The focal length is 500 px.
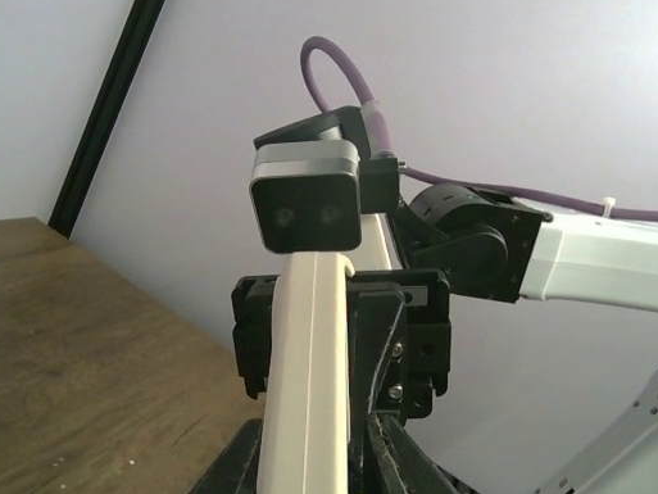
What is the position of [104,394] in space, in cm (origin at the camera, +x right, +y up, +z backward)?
(-24.9, -16.3, -54.3)

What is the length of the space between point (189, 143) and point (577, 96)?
56.0 cm

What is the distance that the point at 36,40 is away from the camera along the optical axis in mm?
656

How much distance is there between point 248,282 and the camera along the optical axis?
9.51 inches

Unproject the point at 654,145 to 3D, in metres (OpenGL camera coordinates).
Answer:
(0.407, 0.126, -0.635)

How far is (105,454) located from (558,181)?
0.62 m

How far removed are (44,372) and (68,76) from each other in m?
0.45

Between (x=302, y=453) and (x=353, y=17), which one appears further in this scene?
(x=353, y=17)

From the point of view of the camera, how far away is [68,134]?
2.602ft

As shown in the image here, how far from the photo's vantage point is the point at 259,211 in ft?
0.66

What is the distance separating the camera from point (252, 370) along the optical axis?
25.0 centimetres

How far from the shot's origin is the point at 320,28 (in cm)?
72.4

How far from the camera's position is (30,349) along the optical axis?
0.55 meters

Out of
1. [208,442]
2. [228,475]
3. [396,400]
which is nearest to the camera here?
[228,475]

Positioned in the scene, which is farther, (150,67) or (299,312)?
(150,67)

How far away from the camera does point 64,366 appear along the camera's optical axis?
551 mm

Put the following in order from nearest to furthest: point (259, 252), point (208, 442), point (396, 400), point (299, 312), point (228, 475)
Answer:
point (228, 475) < point (299, 312) < point (396, 400) < point (208, 442) < point (259, 252)

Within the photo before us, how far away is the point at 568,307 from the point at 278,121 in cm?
48.8

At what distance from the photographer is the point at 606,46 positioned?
0.64 meters

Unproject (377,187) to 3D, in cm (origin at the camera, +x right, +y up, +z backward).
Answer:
(2.0, 2.4, -20.4)

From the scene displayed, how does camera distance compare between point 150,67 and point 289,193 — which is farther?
point 150,67

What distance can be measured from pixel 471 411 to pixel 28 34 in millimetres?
793

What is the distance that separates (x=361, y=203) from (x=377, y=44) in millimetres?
565
